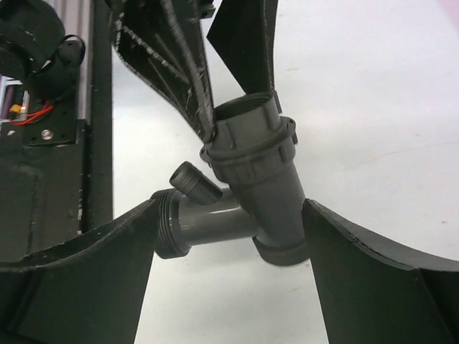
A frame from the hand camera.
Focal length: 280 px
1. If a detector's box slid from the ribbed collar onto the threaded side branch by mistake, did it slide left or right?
left
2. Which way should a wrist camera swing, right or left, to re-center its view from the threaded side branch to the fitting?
right
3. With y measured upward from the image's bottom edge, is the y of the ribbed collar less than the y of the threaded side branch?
no
